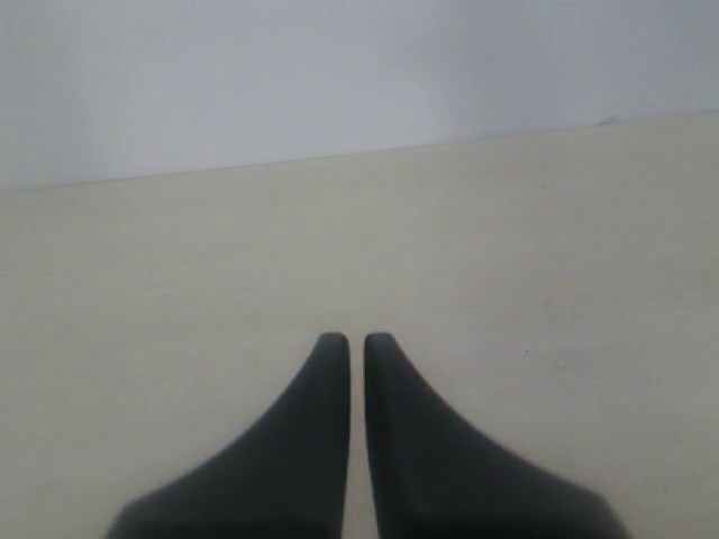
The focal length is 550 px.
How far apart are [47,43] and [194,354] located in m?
0.31

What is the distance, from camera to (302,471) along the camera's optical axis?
6.4 cm

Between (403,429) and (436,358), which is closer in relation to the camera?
(403,429)

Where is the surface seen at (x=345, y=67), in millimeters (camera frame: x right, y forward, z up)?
(-11, 514, 164)

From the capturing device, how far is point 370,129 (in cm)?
55.0

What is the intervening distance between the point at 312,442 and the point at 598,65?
555 millimetres

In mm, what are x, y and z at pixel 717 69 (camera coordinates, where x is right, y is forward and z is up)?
(352, 546, 172)

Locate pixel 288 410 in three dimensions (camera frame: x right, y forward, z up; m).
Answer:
(-0.010, 0.082, -0.025)

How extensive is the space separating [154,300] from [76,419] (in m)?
0.10

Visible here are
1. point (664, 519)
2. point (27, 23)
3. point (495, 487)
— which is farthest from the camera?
point (27, 23)

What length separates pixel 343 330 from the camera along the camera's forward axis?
1.223ft

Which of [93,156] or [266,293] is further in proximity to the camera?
[93,156]

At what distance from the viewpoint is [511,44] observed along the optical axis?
0.52 m

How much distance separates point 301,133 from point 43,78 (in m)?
0.23

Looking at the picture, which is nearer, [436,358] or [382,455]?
[382,455]

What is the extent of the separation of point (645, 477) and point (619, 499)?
0.02 metres

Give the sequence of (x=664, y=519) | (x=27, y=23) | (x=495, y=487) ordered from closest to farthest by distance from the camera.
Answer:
(x=495, y=487) < (x=664, y=519) < (x=27, y=23)

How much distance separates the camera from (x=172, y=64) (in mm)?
499

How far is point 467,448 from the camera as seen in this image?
0.225 feet

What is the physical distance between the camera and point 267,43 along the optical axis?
496 mm

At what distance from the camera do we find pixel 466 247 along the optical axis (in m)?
0.44

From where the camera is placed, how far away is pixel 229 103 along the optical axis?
523mm

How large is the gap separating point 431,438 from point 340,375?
34mm
